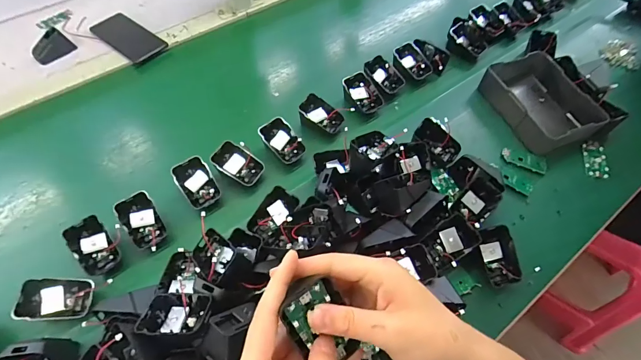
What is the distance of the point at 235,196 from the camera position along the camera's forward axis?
1.694 ft

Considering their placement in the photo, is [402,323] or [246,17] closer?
[402,323]

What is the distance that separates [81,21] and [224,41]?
0.966ft

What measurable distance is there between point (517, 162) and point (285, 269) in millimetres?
434

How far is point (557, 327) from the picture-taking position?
1023 millimetres

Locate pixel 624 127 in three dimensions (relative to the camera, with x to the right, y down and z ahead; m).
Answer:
(0.467, -0.081, 0.548)

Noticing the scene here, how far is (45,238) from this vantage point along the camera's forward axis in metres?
0.475

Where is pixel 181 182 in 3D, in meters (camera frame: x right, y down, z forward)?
(-0.187, 0.003, 0.477)

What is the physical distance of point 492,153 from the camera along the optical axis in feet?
1.789

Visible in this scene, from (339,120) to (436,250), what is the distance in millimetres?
245

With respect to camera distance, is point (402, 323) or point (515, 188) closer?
point (402, 323)

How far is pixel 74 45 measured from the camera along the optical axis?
2.234ft

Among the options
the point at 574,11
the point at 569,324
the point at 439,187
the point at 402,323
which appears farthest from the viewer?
the point at 569,324

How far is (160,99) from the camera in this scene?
2.263 ft

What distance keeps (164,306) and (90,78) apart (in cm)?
48.8

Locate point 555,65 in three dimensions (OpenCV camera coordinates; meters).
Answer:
(0.390, -0.190, 0.592)

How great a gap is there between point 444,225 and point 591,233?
0.722 ft

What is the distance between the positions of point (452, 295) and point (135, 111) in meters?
0.633

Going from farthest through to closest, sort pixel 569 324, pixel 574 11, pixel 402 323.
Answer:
pixel 569 324 → pixel 574 11 → pixel 402 323

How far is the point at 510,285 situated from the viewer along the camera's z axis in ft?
1.403

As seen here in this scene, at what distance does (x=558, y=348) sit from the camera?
1.041m

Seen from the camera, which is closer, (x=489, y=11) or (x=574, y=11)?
(x=489, y=11)

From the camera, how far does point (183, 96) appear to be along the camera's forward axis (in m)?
0.707
